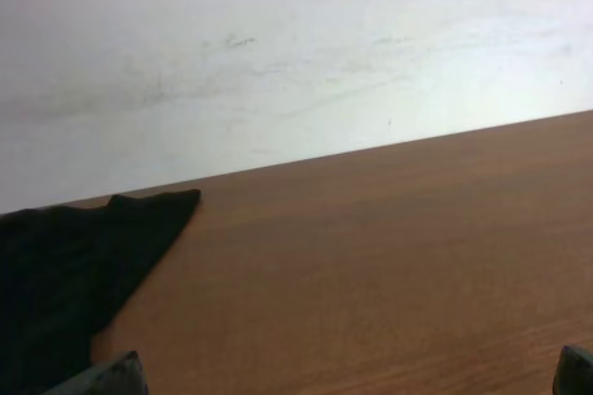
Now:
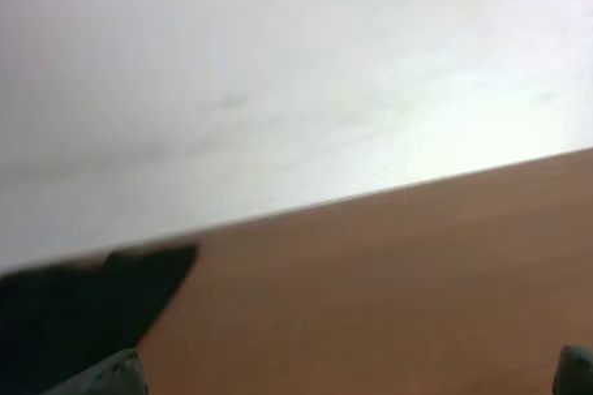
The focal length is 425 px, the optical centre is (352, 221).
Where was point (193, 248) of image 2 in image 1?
[197, 192]
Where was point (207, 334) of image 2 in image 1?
[208, 279]
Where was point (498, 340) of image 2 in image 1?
[504, 294]
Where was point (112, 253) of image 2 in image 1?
[114, 196]
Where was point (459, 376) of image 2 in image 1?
[463, 327]
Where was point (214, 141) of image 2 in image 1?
[217, 85]
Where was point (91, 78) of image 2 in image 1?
[87, 11]
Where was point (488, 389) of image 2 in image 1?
[492, 340]
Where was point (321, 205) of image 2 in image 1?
[326, 156]
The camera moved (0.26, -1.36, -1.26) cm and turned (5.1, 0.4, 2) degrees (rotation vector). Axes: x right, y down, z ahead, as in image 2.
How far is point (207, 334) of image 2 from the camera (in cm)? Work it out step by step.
Match in image 1: (208, 279)
Lens distortion: small
With the camera's turn undone = (208, 279) rotated by (-5.1, -0.4, -2) degrees = (205, 323)
Shift in y = 323 - 334 = -11 px
Pixels from centre = 323 - 221 = 102 px
Depth = (focal length * move down - pixels from centre * move ahead) / shift = (425 * (-1.36) - 102 * (-1.26)) / (-11) = (-578 - (-128.52)) / (-11) = -449.48 / (-11) = 40.9 cm
